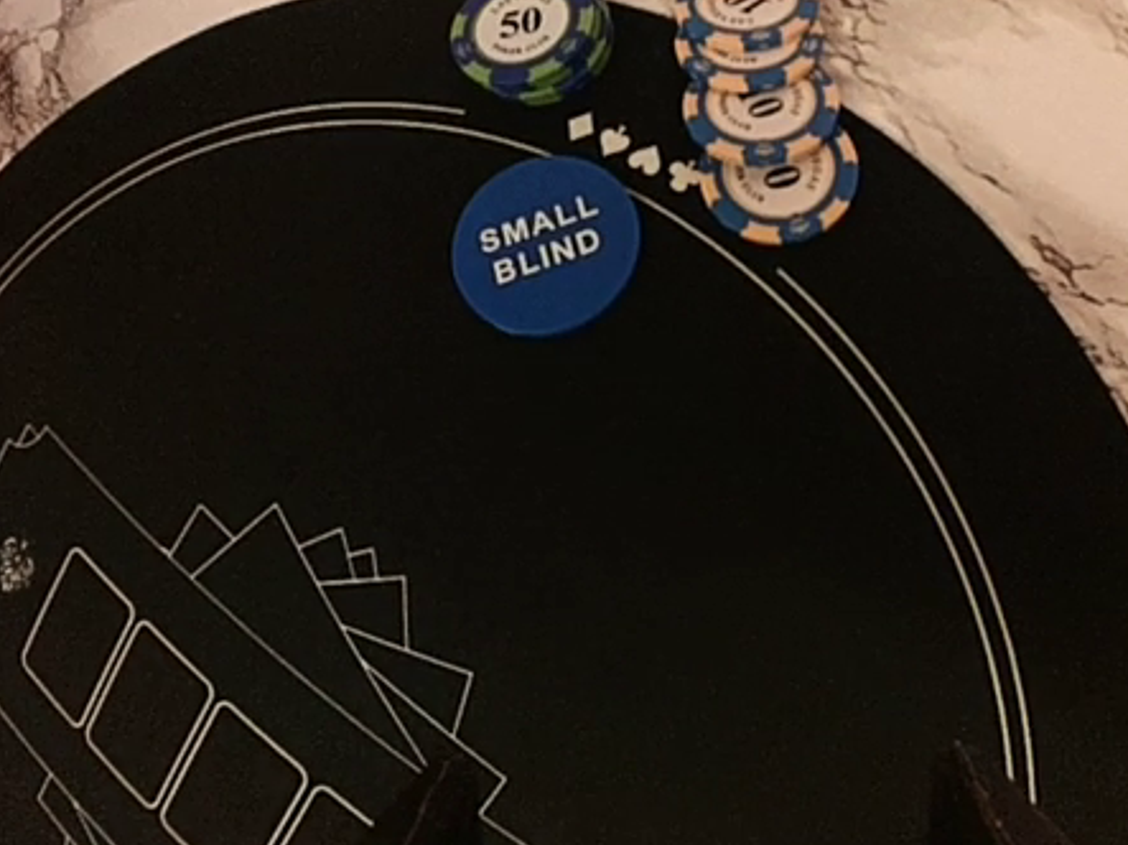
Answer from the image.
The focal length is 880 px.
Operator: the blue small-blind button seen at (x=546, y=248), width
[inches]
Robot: 1.9 inches
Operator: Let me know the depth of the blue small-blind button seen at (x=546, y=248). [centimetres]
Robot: 21.6 centimetres
